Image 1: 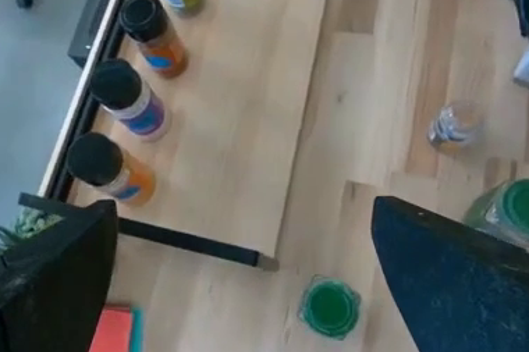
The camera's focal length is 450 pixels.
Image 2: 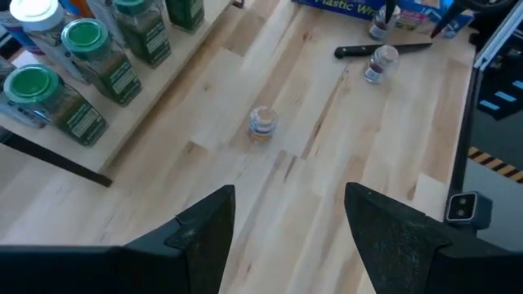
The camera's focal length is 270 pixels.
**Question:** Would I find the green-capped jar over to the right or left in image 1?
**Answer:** right

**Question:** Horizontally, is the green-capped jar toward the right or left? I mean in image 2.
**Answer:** left

